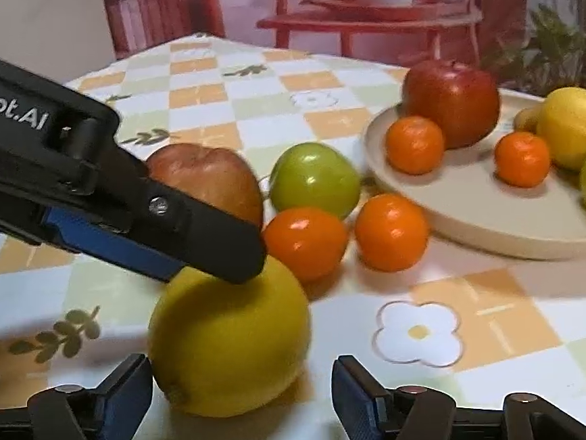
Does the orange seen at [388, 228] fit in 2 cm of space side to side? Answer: no
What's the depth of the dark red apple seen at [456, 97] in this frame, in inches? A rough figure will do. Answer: roughly 11 in
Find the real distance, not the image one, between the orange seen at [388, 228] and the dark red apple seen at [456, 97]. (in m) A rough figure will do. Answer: roughly 0.13 m
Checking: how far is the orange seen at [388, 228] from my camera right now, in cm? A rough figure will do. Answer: roughly 22 cm
